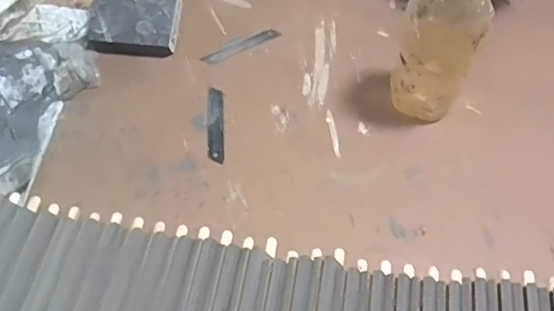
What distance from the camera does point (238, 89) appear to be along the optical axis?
59.3 cm

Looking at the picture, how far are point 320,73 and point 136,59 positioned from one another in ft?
0.71

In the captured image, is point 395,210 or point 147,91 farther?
point 147,91

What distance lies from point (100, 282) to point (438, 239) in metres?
0.30

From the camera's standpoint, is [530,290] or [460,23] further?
[460,23]

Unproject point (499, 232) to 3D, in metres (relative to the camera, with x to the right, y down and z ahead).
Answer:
(0.212, 0.074, 0.497)

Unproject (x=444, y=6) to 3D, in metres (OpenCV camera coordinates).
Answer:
(0.142, -0.126, 0.439)

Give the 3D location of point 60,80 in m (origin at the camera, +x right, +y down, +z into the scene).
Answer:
(-0.243, -0.084, 0.584)

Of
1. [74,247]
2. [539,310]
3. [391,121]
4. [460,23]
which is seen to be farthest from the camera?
[391,121]

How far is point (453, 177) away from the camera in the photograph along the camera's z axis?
52.5cm

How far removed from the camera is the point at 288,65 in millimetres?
615

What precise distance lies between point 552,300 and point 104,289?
31.1cm

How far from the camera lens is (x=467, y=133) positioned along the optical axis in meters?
0.56

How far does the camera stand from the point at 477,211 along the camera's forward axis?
50.8 cm

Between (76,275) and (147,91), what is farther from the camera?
(147,91)

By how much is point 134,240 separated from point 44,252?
0.220ft

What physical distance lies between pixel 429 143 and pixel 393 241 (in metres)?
0.12

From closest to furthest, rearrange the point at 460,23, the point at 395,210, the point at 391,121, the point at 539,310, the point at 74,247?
the point at 539,310, the point at 74,247, the point at 460,23, the point at 395,210, the point at 391,121

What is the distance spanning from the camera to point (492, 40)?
2.168 feet

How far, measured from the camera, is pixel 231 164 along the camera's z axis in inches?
21.29

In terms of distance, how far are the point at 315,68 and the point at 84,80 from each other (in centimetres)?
26.3

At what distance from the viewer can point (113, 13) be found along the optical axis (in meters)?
0.61

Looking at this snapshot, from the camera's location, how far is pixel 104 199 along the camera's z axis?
0.51 meters
